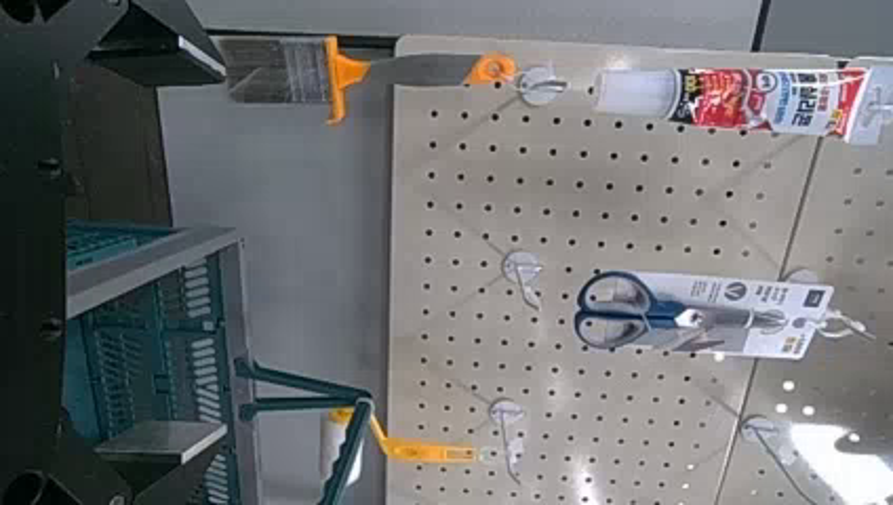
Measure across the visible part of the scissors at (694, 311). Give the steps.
Physical span ≈ 16.2 cm
Edges: (580, 309), (774, 314)
Span in pixels = √((774 − 580)² + (314 − 309)²) = 194 px
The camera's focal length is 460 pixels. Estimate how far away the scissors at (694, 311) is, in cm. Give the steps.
Distance = focal length × physical span / span in pixels = 460 × 16.2 / 194 = 38.4 cm
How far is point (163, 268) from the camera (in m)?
0.282
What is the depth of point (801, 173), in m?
0.430
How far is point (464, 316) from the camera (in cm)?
49.0
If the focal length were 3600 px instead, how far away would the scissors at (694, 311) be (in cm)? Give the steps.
Distance = focal length × physical span / span in pixels = 3600 × 16.2 / 194 = 300.6 cm
